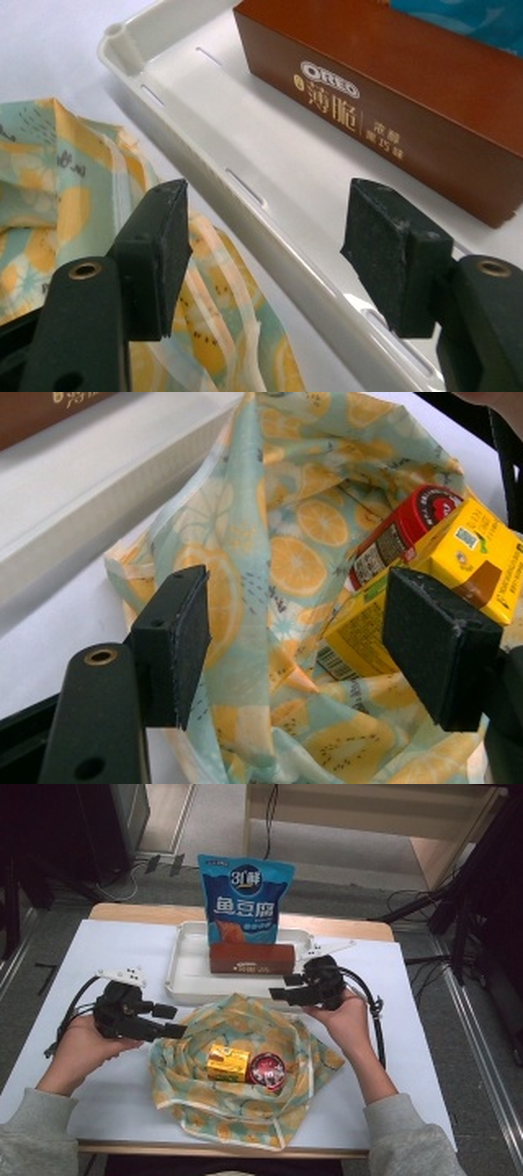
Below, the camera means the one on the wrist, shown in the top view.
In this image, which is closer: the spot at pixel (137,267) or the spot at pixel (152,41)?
The spot at pixel (137,267)

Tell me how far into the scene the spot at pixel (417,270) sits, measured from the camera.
2.9 in

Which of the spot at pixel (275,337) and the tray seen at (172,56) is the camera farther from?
The tray seen at (172,56)

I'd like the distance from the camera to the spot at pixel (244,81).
10.4 in

